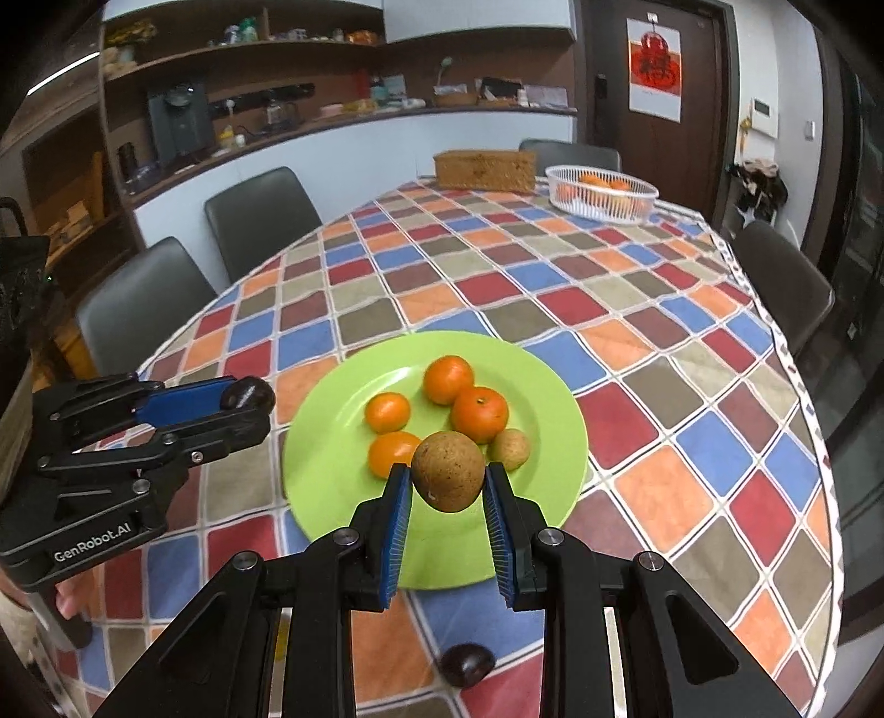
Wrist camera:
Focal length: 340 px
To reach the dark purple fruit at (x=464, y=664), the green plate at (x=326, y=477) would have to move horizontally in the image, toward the right.
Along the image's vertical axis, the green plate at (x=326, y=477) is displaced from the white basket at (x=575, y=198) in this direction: down.
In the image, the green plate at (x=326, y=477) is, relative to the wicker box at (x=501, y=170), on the left.
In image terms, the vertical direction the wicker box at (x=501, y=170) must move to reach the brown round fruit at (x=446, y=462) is down.
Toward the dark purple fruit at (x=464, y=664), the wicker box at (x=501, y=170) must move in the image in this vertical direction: down.
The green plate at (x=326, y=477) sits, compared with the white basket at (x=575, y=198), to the left in the photo.
